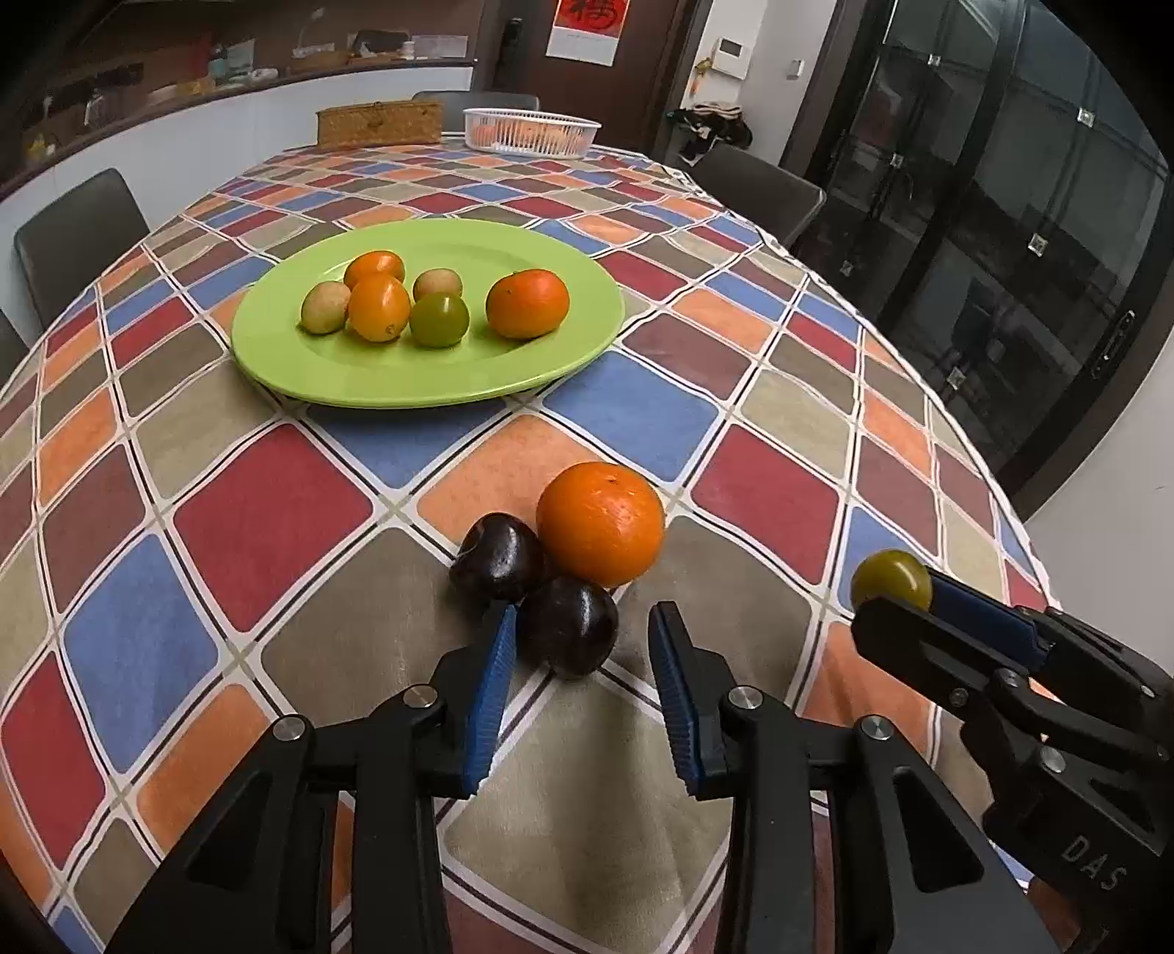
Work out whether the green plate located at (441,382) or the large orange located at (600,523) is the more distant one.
The green plate.
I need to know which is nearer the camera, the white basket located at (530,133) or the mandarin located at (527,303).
The mandarin.
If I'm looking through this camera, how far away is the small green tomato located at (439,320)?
Approx. 19.1 cm.
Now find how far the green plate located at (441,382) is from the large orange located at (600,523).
Approx. 9.2 cm.
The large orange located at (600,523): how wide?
Approx. 3.9 cm.
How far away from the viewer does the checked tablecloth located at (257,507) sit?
Approx. 13.6 cm.
